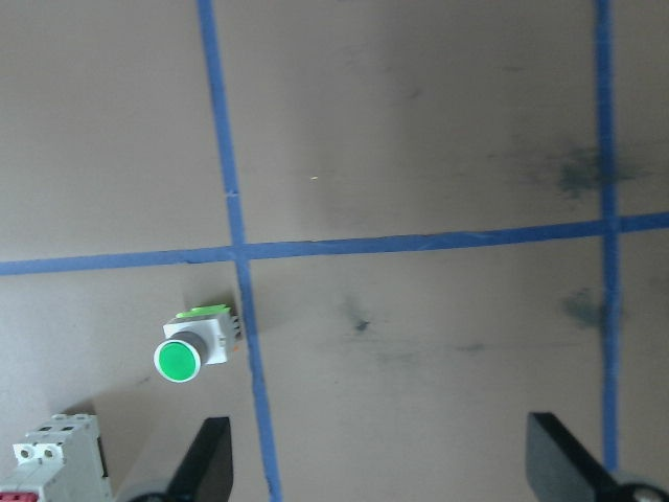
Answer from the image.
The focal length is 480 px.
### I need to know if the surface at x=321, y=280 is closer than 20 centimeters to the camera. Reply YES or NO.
NO.

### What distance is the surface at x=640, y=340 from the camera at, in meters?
0.319 meters.

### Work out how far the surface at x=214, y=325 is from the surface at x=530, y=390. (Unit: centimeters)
21.7 centimeters.

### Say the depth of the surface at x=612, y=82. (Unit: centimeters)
29.3 centimeters.

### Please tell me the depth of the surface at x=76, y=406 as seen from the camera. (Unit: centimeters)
36.5 centimeters.

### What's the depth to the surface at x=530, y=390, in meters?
0.332 meters.

